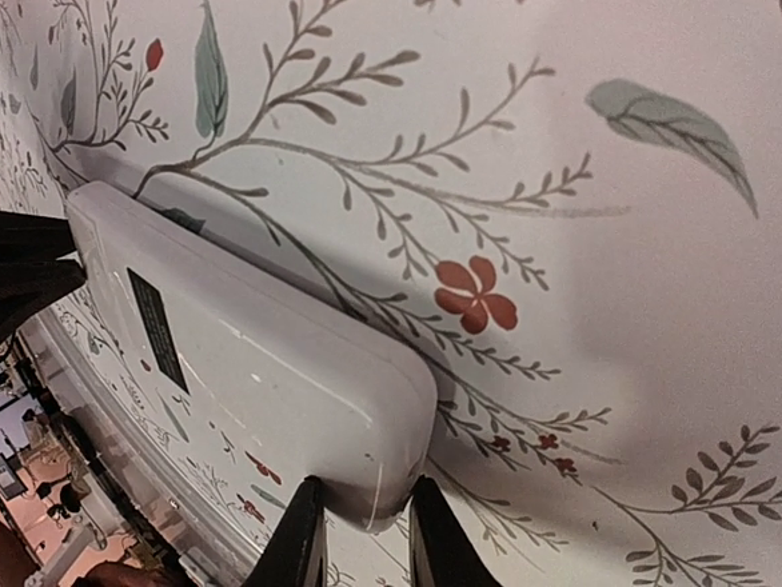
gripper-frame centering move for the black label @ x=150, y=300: 5.4 centimeters left and 3.5 centimeters up
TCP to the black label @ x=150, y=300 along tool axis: 2.9 centimeters
